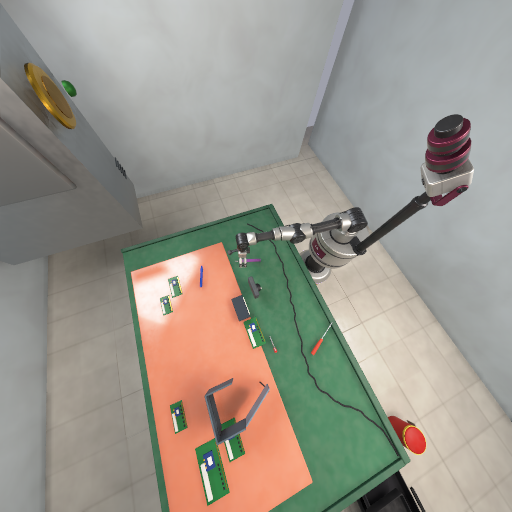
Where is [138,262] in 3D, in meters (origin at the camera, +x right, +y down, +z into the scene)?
(-0.839, 0.046, 1.332)

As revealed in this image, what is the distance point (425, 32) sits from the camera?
1.408m

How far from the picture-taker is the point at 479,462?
1596 mm

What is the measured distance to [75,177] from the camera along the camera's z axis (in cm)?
111.5

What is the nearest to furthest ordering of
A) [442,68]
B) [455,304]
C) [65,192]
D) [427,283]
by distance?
[65,192]
[442,68]
[455,304]
[427,283]

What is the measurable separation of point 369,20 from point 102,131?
8.748ft

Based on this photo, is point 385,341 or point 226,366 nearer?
point 226,366

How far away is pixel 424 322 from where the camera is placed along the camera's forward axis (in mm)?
2040

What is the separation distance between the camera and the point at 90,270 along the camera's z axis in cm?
207.7

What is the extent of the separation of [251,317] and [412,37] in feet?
8.223

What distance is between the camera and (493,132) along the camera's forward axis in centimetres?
126.6

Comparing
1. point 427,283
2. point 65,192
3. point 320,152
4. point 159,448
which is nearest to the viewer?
point 159,448

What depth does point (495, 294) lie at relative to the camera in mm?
1532

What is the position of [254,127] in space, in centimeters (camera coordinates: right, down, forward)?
(-1.8, -155.8, 226.0)

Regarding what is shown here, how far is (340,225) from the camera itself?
42.53 inches

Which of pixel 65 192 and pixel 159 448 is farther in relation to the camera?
pixel 65 192

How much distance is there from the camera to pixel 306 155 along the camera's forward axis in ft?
9.819

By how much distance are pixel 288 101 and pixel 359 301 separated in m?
2.422

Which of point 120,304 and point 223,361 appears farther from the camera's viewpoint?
point 120,304

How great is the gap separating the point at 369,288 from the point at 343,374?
1349 millimetres

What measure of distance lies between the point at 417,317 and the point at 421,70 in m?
2.286

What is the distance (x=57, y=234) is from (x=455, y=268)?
338.3 cm

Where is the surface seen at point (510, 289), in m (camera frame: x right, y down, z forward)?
(1.966, 0.259, 1.441)
